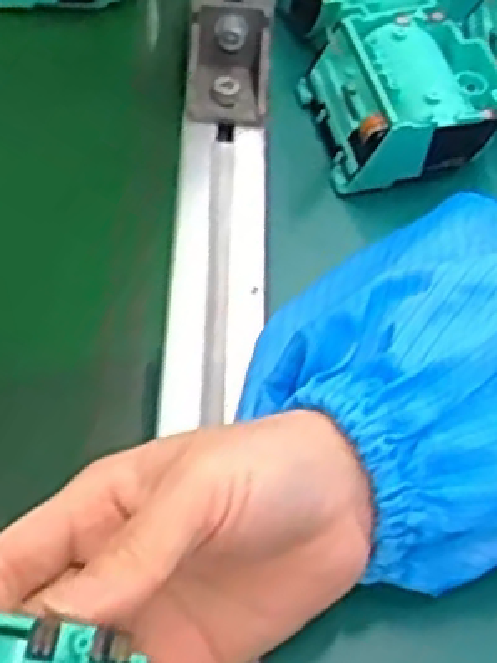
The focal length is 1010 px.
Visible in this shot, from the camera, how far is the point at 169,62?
48.2 centimetres

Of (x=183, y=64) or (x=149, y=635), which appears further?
(x=183, y=64)

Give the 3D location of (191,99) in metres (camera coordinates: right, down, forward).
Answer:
(-0.026, -0.107, 0.459)

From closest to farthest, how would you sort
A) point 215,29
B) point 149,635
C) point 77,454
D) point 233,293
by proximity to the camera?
point 149,635 → point 77,454 → point 233,293 → point 215,29

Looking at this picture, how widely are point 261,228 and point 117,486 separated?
0.538 feet

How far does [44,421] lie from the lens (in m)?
0.38

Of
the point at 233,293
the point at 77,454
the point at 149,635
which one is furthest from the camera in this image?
the point at 233,293

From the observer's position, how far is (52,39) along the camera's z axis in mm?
502

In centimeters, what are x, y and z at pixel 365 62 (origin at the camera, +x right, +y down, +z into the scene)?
(5.1, -11.8, 43.2)

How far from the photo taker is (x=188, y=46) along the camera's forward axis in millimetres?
466

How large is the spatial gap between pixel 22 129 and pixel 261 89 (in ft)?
0.37

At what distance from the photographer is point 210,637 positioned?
0.30m

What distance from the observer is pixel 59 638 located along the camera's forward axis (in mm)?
237

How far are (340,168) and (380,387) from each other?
15.5 centimetres

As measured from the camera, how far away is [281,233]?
0.43 m

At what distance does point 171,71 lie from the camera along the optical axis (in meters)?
0.48

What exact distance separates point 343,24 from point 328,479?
0.23 m

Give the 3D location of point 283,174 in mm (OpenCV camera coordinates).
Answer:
(16, -70, 448)

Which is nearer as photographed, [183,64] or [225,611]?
[225,611]

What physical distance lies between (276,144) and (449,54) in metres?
0.09

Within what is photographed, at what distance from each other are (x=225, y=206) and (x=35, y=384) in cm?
10.7

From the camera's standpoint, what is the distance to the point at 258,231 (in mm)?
424

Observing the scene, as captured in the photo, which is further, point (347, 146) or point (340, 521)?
point (347, 146)
